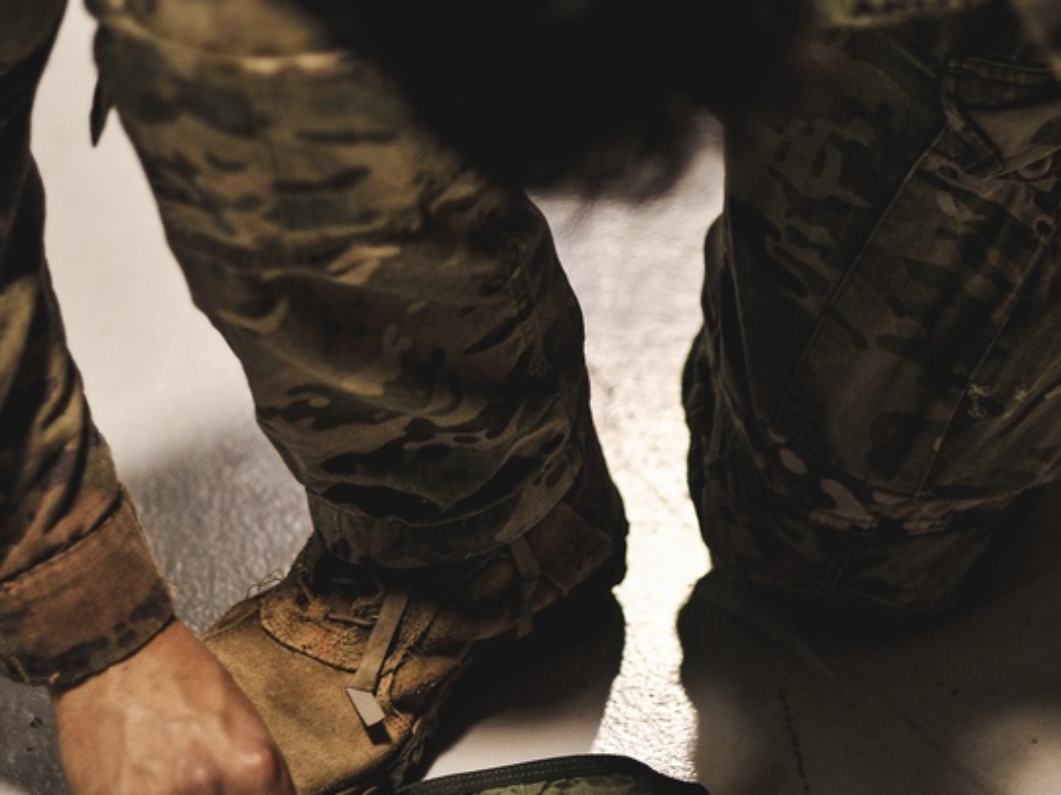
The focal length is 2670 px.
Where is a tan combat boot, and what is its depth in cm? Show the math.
Pixel: (402, 644)
Edges: (268, 723), (623, 510)
Size in pixels = √((623 − 268)² + (723 − 510)²) = 414 px
Actual size ≈ 18.0 cm
Distance = focal length × actual size / size in pixels = 2670 × 18.0 / 414 = 116.1 cm
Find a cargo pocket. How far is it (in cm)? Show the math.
Pixel: (959, 294)
Edges: (873, 490), (1054, 73)
Size in pixels = √((1054 − 873)² + (490 − 73)²) = 455 px
Actual size ≈ 18.0 cm
Distance = focal length × actual size / size in pixels = 2670 × 18.0 / 455 = 105.6 cm
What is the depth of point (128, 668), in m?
1.060
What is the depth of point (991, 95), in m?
0.984
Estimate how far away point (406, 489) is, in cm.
108.2
